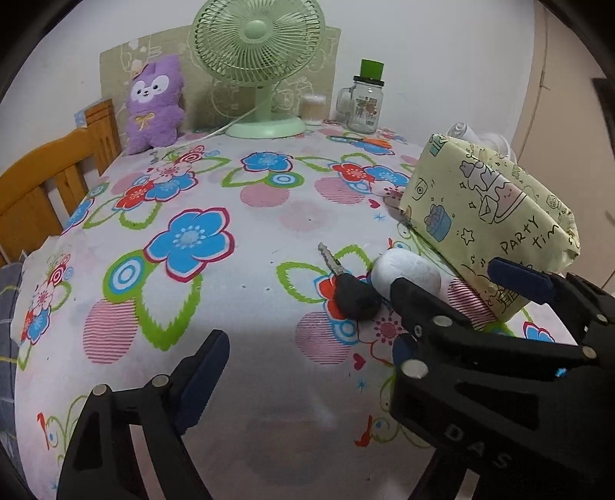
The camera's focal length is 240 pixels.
### Say the depth of pixel (297, 248). Round it.
Maybe 7 inches.

### If I'm looking through this camera, how far away is pixel (256, 264)? Round it.
The camera is 7 inches from pixel (256, 264).

### Do you think pixel (333, 360) or pixel (338, 139) is closer to the camera?
Pixel (333, 360) sits closer.

### Say the depth of pixel (354, 167). Round it.
It's roughly 13 inches from the lens.

